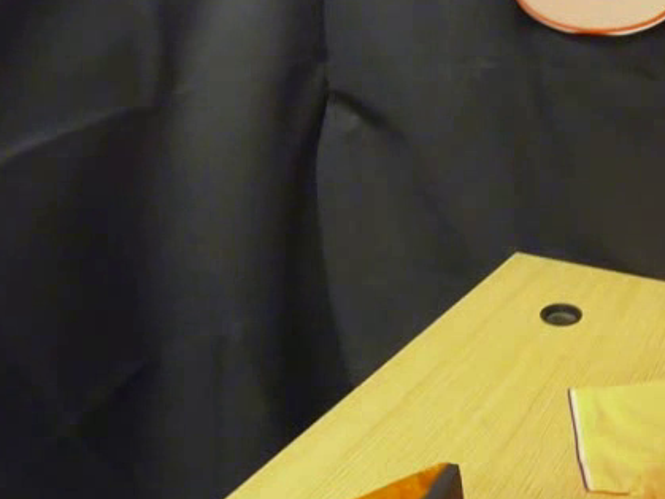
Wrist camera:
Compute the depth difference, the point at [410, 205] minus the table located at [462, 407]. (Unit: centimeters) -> 24.5cm
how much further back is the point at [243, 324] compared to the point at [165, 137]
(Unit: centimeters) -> 10.1cm
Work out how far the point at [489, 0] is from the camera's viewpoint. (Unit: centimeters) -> 48.8cm
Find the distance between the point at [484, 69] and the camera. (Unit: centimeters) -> 52.3cm
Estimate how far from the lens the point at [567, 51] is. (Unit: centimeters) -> 44.2cm
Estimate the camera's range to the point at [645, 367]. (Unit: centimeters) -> 39.3cm
